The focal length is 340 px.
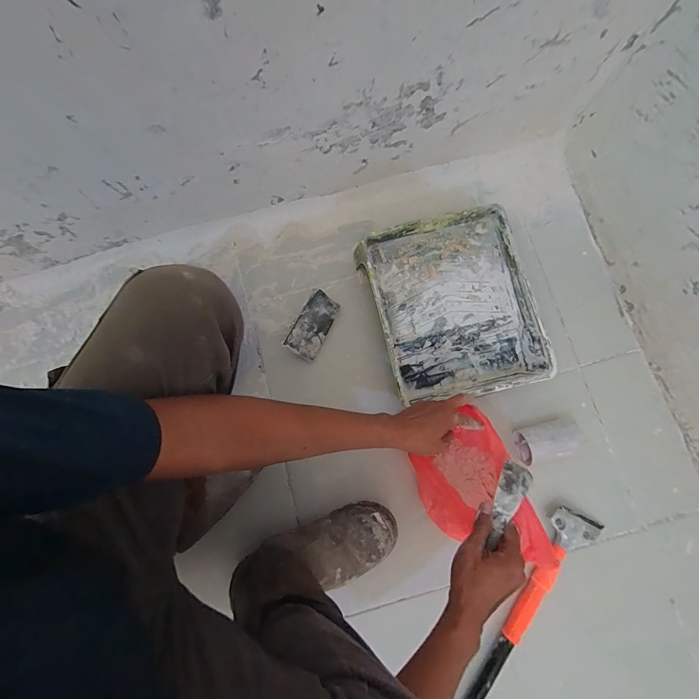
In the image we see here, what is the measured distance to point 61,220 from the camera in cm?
58.9

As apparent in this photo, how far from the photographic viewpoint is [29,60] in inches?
14.08

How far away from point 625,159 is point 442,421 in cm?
58.7

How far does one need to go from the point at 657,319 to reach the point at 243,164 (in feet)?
2.644

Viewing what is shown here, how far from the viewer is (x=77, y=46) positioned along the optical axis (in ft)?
1.165

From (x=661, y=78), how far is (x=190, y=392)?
80.3cm

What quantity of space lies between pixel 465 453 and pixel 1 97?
817mm

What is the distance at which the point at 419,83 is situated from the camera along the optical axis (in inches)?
20.48

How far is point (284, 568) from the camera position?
441mm

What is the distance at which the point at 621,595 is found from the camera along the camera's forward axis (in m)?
0.636

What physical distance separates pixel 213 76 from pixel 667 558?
3.526ft

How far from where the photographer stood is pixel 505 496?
0.477 meters

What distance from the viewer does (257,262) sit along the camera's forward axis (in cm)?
70.8

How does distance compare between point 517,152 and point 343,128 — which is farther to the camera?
point 517,152

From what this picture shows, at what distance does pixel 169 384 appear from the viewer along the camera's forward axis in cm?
32.0

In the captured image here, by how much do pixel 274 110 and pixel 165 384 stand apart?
43.0 centimetres

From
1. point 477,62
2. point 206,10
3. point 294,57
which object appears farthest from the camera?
point 477,62

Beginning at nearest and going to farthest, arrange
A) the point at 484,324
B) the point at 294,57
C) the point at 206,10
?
the point at 206,10 < the point at 294,57 < the point at 484,324

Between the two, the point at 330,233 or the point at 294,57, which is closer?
the point at 294,57

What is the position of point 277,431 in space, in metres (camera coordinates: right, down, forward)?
(-0.079, 0.089, 0.365)

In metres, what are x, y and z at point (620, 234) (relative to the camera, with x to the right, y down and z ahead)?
(0.524, -0.222, 0.652)

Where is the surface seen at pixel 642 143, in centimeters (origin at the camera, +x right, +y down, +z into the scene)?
(49.7, -35.0, 57.0)

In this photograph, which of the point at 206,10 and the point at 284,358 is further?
the point at 284,358
